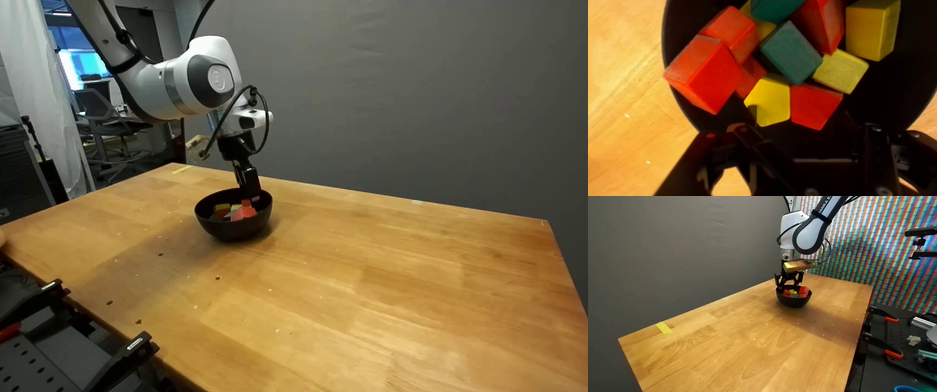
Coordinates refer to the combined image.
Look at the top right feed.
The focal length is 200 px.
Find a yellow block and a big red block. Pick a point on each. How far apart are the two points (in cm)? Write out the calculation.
Yellow block: pixel (773, 102), depth ≈ 15.3 cm
Big red block: pixel (713, 77), depth ≈ 13.0 cm
Difference in the image plane ≈ 4.3 cm
Depth difference = 15.3 - 13.0 = 2.3 cm
Total distance = √(difference in the image plane² + depth difference²) = √(4.3² + 2.3²) = 4.9 cm
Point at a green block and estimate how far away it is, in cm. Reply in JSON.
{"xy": [791, 53], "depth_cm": 13.9}
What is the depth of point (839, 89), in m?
0.150
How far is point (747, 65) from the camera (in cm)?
15.4
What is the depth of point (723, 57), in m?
0.131
